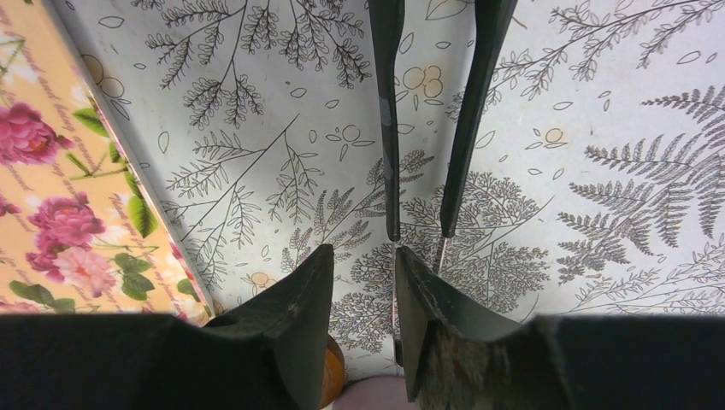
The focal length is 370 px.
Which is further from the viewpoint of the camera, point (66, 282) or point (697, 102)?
point (66, 282)

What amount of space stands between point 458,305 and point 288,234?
13.1 cm

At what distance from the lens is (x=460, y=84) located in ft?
0.520

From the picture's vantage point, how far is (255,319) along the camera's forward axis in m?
0.076

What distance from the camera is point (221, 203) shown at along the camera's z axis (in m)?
0.190

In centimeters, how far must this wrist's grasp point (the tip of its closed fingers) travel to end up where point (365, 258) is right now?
6.2

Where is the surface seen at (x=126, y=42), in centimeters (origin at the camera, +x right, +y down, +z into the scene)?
(-9.7, -6.8, 14.8)

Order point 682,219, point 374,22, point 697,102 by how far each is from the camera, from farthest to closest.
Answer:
point 682,219, point 697,102, point 374,22

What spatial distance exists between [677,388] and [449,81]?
14.5 cm

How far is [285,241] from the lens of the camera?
20.4 cm

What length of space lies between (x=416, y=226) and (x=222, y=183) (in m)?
0.102

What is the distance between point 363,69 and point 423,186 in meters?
0.064

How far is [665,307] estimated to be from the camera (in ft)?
0.771

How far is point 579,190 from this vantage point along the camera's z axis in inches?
7.38

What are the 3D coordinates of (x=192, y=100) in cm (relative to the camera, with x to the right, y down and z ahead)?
(-7.6, -4.8, 16.1)

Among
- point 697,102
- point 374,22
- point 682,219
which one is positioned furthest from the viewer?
point 682,219

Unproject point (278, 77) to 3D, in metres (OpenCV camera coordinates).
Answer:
(-0.037, -0.056, 0.156)

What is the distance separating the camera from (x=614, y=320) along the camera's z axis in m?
0.035

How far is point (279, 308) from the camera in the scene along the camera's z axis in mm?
84

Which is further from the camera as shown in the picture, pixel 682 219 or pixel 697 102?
pixel 682 219

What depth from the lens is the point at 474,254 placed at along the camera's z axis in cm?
21.0

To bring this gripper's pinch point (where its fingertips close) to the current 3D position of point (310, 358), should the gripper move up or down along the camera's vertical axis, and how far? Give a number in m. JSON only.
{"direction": "down", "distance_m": 0.019}

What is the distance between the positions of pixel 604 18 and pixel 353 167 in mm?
120

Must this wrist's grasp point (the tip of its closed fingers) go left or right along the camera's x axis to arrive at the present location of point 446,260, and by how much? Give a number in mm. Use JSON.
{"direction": "right", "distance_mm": 47}

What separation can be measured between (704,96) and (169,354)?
220 mm

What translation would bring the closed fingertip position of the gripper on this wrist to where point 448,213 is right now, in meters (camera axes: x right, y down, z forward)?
(0.042, -0.016, 0.034)

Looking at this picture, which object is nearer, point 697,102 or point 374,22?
point 374,22
